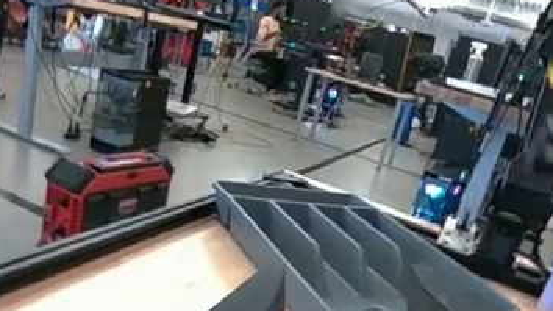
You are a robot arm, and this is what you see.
Question: At what distance from the camera does the surface at x=261, y=193 appear?
Options: 0.66 m | 0.44 m
Answer: 0.66 m

Question: Tell me the distance between the camera and the surface at x=225, y=225.
Options: 0.13 m | 0.60 m | 1.31 m | 0.27 m
Answer: 0.60 m

Question: How much is the distance from the surface at x=225, y=225 to the surface at x=196, y=121?
Options: 10.05 m | 4.91 m | 7.02 m | 3.43 m
Answer: 3.43 m

Question: What's the range from the camera to the surface at x=228, y=52?
Options: 2.58 m | 4.90 m
Answer: 4.90 m

Question: Is the camera closer to the surface at x=258, y=125 than to the surface at x=377, y=224?
Options: Yes | No
Answer: No

Question: Does the surface at x=344, y=86 sit beyond the 2 m mark from the camera?
Options: Yes | No
Answer: Yes

Question: If you measured straight from the surface at x=344, y=86 to the surface at x=258, y=125 with a ruler, what would you get?
Options: 0.53 m | 0.32 m | 0.91 m
Answer: 0.91 m

